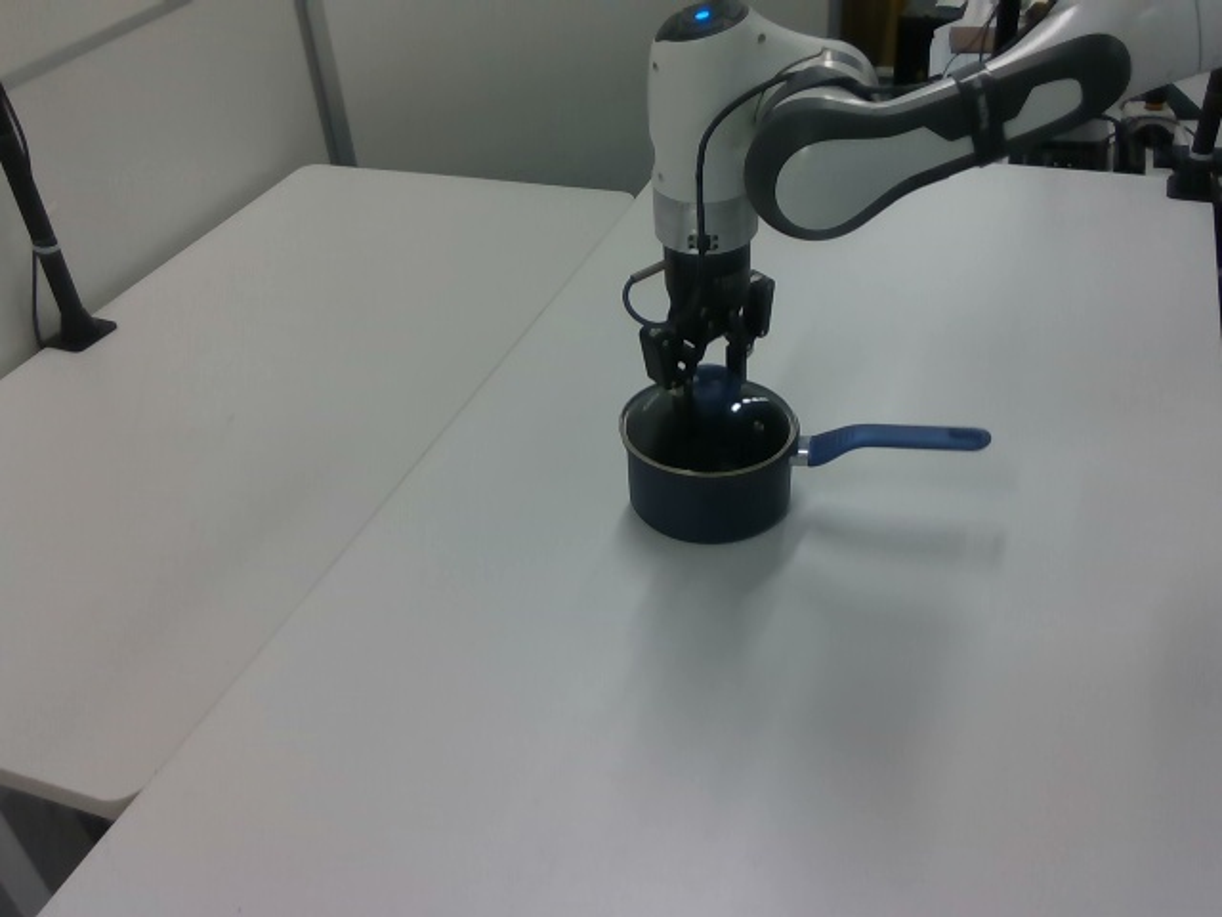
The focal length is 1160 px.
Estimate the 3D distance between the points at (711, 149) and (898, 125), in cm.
15.5
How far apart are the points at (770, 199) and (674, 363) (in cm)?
25.7
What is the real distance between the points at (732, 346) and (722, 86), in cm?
28.9
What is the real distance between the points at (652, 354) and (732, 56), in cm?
26.7
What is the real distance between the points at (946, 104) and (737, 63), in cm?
15.9
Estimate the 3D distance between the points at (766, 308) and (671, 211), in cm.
17.4
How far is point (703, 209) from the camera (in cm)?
91.6
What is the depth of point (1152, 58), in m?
0.778
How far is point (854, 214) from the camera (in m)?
0.817
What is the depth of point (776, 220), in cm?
83.8
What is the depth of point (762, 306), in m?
1.059
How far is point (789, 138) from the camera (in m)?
0.794
